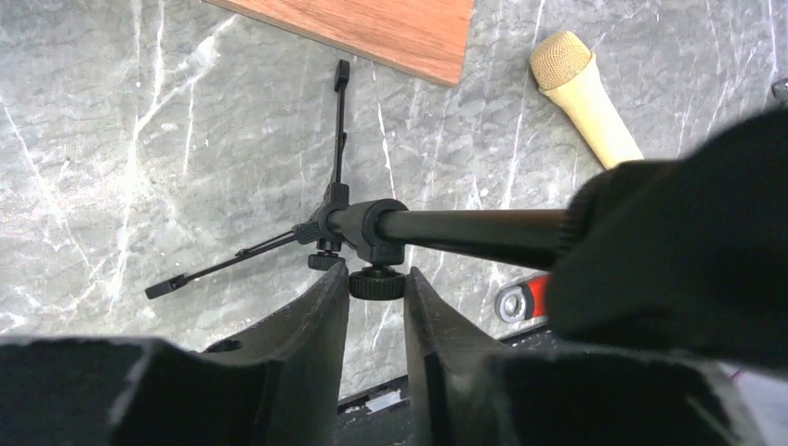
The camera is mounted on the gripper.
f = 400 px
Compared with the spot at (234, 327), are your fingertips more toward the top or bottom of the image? Top
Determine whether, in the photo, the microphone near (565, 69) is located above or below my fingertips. Above
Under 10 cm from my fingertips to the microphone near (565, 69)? Nope
